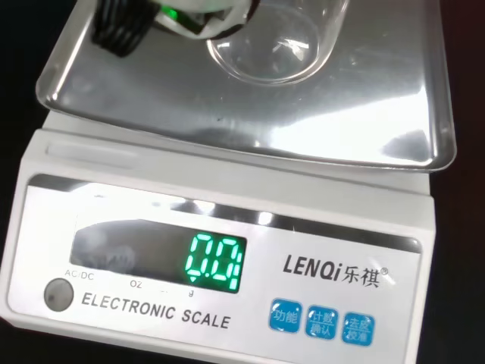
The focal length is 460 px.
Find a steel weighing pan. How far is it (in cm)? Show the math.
Position in the image: (380, 99)
Edge pixels: (36, 86), (449, 86)
Size in pixels = 449 − 36 = 413 px
Real size ≈ 19.5 cm
Depth = focal length × real size ÷ size in pixels = 460 × 19.5 ÷ 413 = 21.7 cm
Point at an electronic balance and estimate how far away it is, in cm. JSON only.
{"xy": [235, 250], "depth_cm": 20.8}
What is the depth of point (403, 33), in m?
0.248
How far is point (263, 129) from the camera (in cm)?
21.4
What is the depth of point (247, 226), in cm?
20.9
